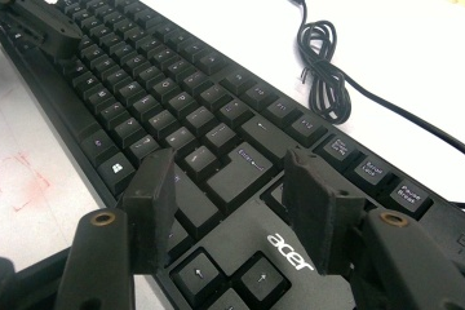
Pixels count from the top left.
**Question:** depth check: the key at (248, 171) vs the keyboard at (151, 92), which is farther
**Answer:** keyboard

**Question:** How wide is the key at (248, 171), for grasping purposes? Answer in mm. A rough figure will do.
**Answer:** 20

**Question:** What is the distance between the camera and the acer logo at (277, 240)? Answer in mm. A rough figure will do.
**Answer:** 129

